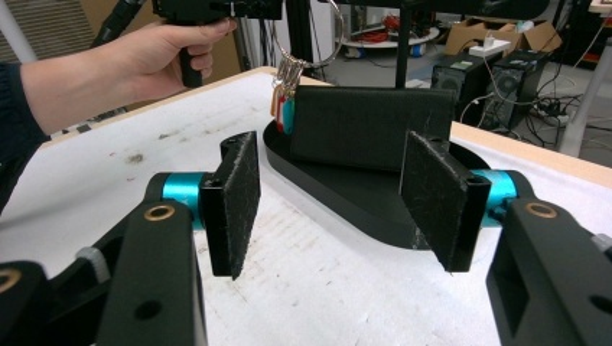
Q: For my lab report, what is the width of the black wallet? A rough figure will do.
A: Around 4 inches
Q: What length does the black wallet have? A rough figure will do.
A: Around 7 inches
